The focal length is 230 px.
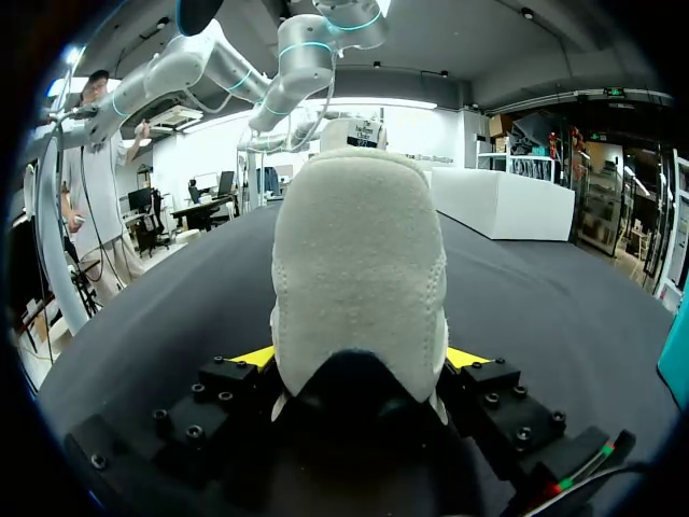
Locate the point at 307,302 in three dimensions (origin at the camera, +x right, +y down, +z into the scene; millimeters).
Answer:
(-17, 11, 68)

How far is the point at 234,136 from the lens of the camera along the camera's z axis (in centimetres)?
385.1

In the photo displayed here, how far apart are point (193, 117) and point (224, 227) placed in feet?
15.882

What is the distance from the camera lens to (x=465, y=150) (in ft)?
13.451

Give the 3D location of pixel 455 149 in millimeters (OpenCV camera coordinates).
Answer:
(2067, -2516, 4139)

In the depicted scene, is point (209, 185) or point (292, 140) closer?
point (292, 140)

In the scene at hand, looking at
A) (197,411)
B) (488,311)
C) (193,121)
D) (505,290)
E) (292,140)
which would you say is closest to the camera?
(197,411)

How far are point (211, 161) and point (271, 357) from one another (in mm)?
5697

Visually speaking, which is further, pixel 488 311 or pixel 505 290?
pixel 505 290

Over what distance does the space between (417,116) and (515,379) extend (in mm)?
5071

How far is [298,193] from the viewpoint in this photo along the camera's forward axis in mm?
69

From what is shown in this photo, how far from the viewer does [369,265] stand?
6.5cm

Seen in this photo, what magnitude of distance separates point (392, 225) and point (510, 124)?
510.8cm

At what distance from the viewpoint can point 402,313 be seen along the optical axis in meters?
0.067

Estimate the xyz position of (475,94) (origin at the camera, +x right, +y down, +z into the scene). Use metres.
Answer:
(2.507, -3.738, 3.414)

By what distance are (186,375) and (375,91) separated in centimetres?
501.0

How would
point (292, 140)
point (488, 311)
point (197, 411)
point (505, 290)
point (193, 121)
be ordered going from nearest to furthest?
point (197, 411), point (488, 311), point (505, 290), point (292, 140), point (193, 121)

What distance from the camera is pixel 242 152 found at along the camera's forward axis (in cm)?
160.5

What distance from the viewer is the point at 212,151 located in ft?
12.766

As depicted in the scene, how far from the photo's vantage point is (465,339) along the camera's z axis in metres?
0.159

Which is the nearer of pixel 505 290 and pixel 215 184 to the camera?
pixel 505 290

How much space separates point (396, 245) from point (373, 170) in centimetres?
2.4

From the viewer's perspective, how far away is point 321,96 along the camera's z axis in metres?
3.613
